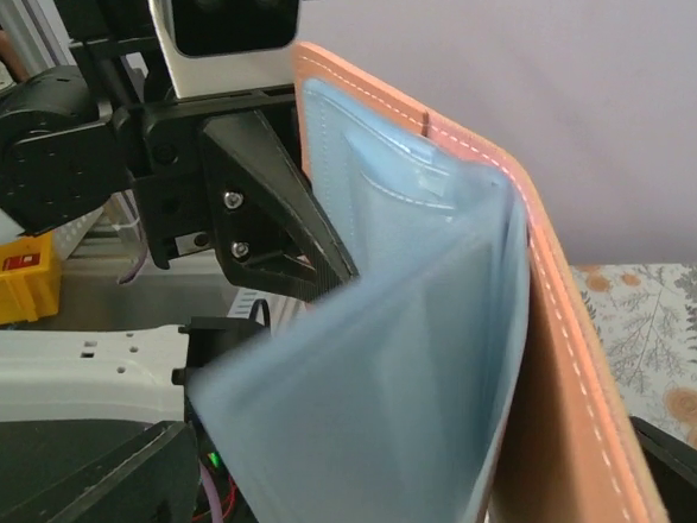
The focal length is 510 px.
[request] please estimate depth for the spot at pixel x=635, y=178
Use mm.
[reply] 563
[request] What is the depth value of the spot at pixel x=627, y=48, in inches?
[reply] 18.9
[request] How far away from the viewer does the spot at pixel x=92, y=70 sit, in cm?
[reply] 23.9
